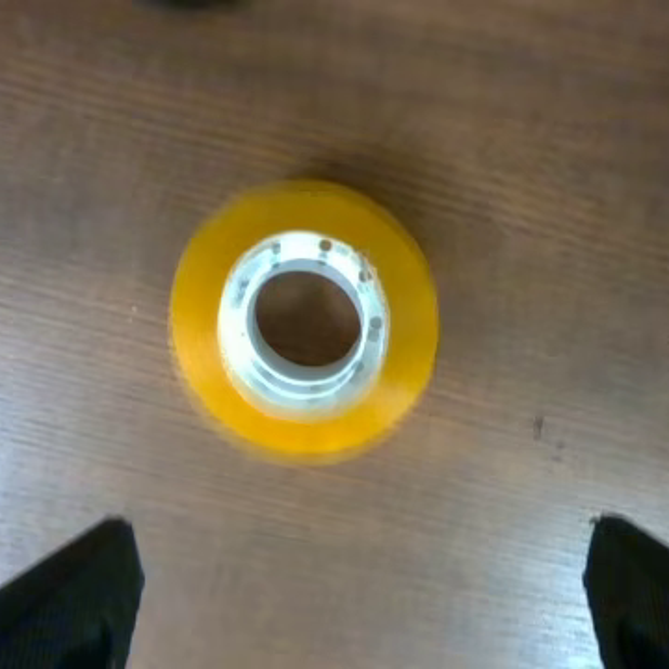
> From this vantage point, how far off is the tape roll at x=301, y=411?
around 12.6 cm
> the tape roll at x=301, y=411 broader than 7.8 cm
no
